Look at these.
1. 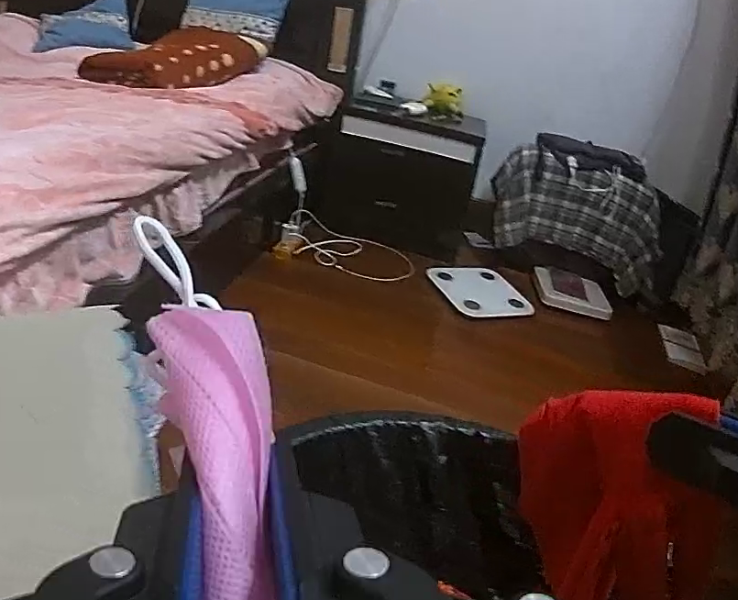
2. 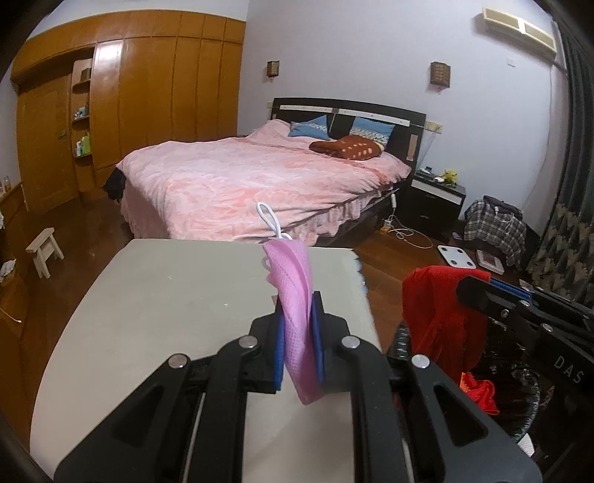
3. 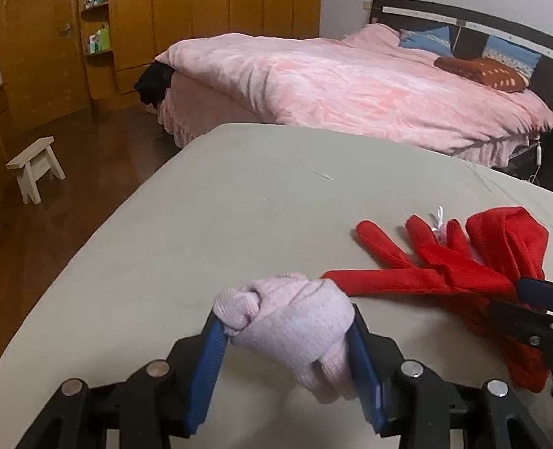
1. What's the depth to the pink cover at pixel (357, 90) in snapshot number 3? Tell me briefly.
0.59 m.
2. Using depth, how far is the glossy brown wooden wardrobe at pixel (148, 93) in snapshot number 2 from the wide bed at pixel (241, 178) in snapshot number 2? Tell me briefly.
That's roughly 2.59 m.
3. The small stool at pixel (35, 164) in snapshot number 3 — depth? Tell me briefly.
That's 1.20 m.
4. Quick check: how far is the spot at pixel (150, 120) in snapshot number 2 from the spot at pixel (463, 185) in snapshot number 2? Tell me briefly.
About 3.63 m apart.
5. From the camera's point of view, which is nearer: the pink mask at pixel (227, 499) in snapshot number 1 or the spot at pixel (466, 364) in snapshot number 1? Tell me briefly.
The pink mask at pixel (227, 499) in snapshot number 1 is closest.
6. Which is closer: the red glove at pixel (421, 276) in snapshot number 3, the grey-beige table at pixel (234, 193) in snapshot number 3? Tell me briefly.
The red glove.
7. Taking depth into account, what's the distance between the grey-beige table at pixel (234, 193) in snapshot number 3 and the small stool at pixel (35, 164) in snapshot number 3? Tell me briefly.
Somewhere around 1.56 m.
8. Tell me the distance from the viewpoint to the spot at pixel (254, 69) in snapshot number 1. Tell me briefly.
Maybe 1.84 m.
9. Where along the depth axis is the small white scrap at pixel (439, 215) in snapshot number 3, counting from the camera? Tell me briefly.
Depth: 0.26 m.
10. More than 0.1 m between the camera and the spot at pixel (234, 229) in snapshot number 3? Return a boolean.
true
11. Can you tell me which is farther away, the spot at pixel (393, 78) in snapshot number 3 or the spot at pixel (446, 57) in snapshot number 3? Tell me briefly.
The spot at pixel (446, 57) in snapshot number 3 is the farther one.
